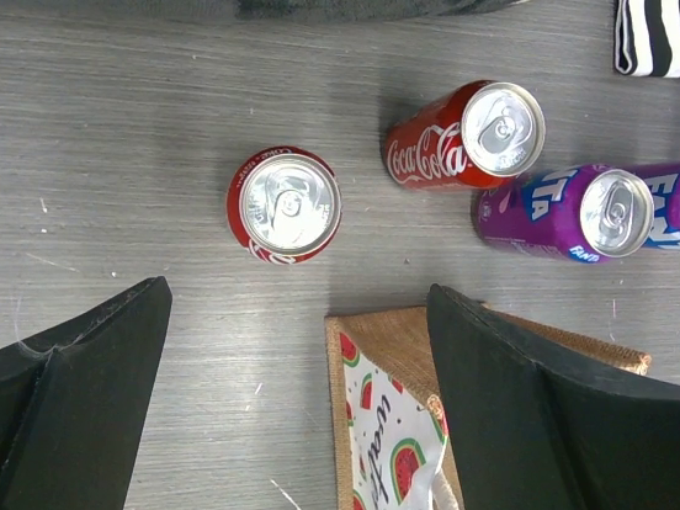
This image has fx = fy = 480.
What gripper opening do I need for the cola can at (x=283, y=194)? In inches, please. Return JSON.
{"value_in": 2.4}
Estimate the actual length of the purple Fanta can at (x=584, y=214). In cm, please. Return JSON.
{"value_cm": 11.6}
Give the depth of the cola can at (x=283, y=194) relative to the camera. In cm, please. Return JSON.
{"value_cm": 25.2}
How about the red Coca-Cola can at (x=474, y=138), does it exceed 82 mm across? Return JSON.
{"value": false}
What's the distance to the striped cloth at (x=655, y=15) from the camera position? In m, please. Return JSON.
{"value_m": 0.412}
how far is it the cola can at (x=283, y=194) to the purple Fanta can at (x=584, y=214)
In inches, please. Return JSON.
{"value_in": 7.3}
